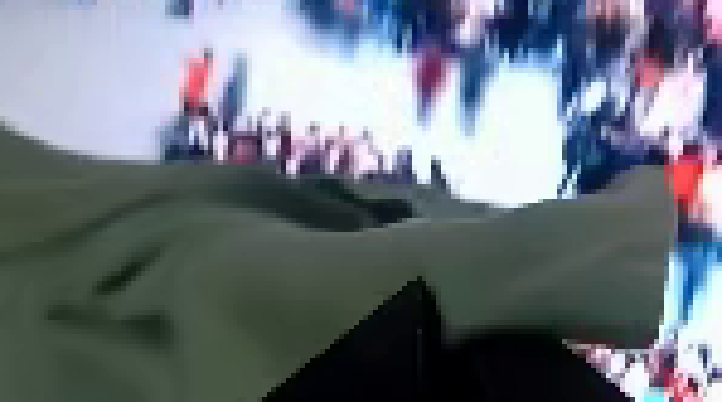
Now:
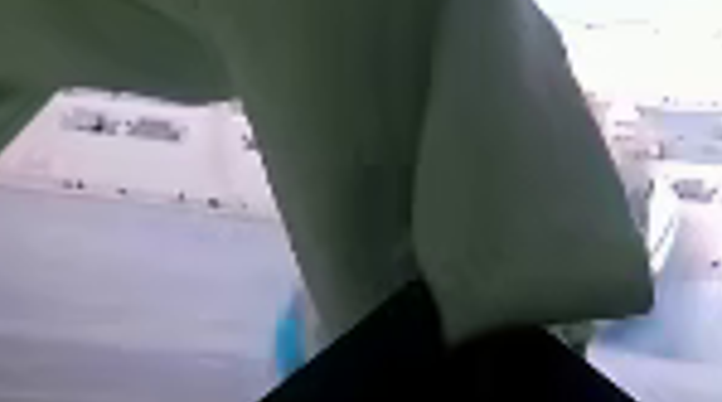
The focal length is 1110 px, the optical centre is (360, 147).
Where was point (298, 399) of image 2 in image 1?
on the gripper
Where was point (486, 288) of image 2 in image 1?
moved
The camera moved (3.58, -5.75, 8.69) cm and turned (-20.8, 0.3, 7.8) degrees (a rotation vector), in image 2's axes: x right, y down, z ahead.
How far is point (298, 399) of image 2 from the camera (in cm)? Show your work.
Match in image 1: it moves with the camera, so can't triangulate
Depth by eye ≈ 11.9 cm
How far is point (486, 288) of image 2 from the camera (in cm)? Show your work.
Match in image 1: it moved, so can't triangulate
Depth by eye ≈ 13.4 cm
